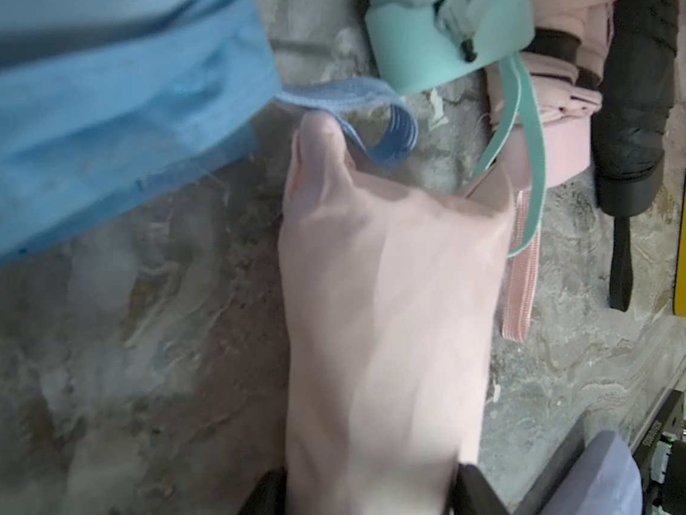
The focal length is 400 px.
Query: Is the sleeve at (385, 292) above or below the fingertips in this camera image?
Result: Above.
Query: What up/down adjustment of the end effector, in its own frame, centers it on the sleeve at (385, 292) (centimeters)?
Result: Up: 4.8 cm.
